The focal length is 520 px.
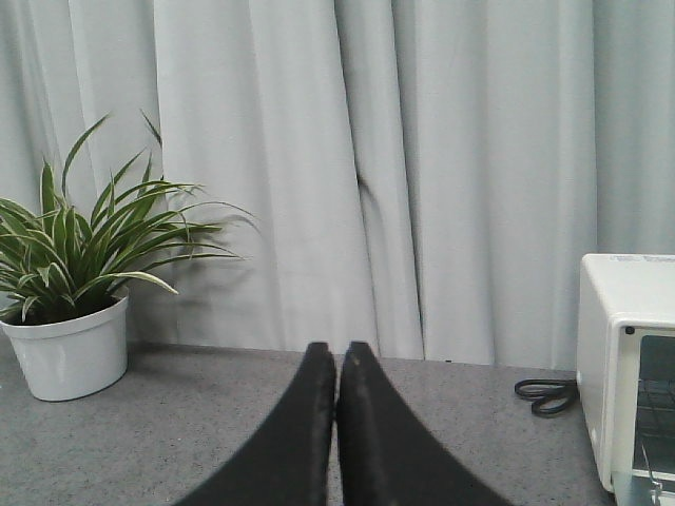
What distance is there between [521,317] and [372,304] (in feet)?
0.746

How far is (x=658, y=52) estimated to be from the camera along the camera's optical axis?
0.653m

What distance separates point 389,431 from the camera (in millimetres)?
77

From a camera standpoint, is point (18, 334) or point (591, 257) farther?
point (18, 334)

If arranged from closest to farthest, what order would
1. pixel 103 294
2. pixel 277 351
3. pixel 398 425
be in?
pixel 398 425
pixel 103 294
pixel 277 351

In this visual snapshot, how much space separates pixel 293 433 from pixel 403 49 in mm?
736

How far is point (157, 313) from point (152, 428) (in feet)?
0.956

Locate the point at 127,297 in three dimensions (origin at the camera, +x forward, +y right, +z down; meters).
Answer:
(0.861, -0.348, 0.108)

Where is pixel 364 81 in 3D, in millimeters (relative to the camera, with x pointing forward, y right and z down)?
(772, 39, -223)

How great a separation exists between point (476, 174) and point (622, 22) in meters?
0.261

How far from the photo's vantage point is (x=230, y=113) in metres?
0.824

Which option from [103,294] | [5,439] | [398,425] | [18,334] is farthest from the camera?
[103,294]

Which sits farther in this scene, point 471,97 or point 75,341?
point 75,341

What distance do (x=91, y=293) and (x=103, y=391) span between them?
0.509ft

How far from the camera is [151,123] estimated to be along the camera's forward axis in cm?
90.7

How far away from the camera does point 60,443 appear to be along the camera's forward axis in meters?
0.693

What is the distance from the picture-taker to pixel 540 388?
0.714 m

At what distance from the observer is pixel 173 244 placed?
85.8 centimetres

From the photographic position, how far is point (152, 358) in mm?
917

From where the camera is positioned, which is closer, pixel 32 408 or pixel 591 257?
pixel 591 257

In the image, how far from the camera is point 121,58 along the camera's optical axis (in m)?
0.882

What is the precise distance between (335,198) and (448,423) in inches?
14.16

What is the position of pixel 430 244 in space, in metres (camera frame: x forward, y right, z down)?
(0.784, 0.140, 0.018)
